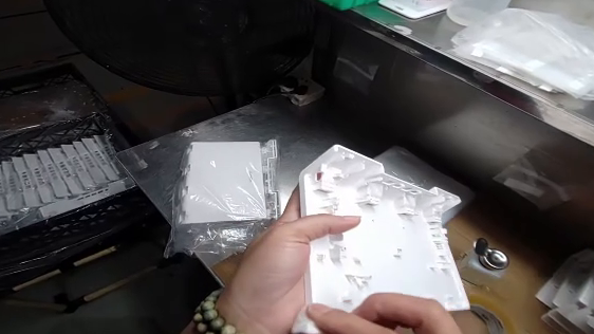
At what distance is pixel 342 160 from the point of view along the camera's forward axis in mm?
269

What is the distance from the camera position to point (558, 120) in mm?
304

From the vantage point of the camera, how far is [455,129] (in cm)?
72.2

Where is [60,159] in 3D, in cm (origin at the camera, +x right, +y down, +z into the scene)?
(-67.1, -3.3, 102.0)

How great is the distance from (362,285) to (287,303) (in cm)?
7.1

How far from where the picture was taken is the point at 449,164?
28.18 inches

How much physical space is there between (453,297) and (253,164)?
45.2 centimetres

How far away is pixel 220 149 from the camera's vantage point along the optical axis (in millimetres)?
680

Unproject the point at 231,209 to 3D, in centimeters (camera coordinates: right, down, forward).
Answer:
(-10.8, 9.4, 57.6)

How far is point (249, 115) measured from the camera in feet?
2.743

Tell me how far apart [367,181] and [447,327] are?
0.532 feet

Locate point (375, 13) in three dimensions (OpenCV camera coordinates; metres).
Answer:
(0.108, -0.278, 0.429)

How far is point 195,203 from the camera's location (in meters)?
0.588

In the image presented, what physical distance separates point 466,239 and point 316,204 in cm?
51.2

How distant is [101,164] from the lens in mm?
1020

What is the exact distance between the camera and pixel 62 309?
1.270m
